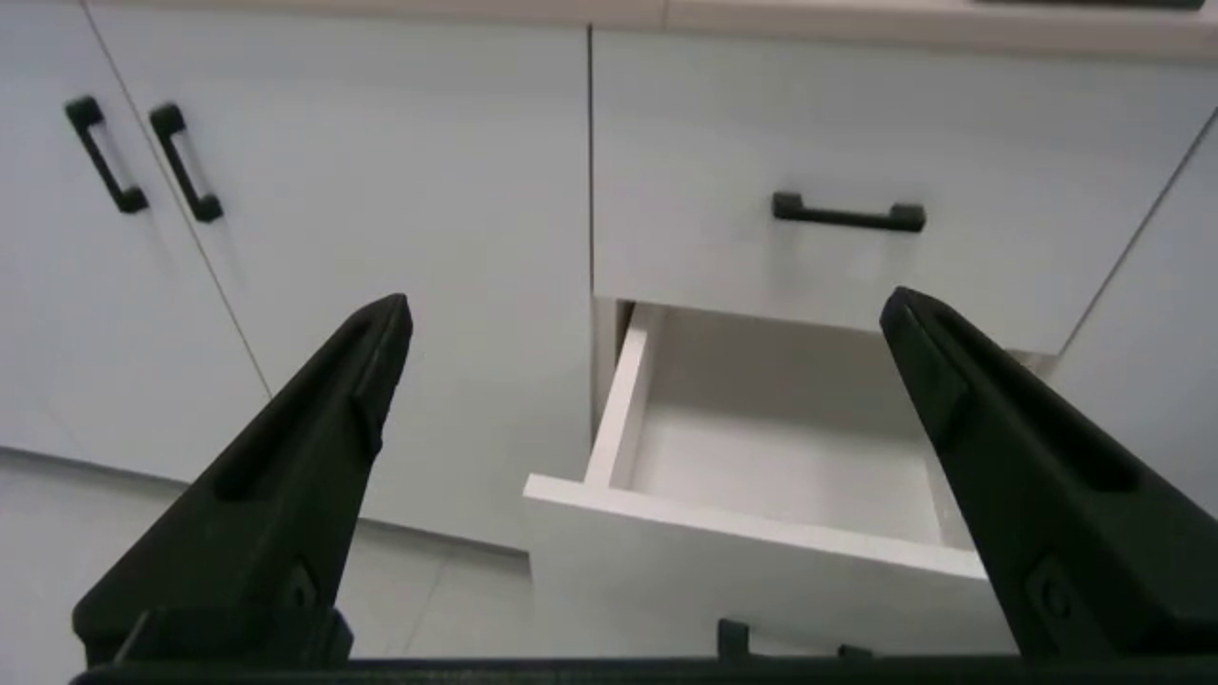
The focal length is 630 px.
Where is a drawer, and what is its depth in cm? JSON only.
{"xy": [1034, 145], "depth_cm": 39.3}
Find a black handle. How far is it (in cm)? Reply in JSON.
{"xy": [166, 120], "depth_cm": 48.9}
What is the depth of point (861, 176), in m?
0.427
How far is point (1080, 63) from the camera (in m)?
0.359
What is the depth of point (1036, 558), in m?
0.086
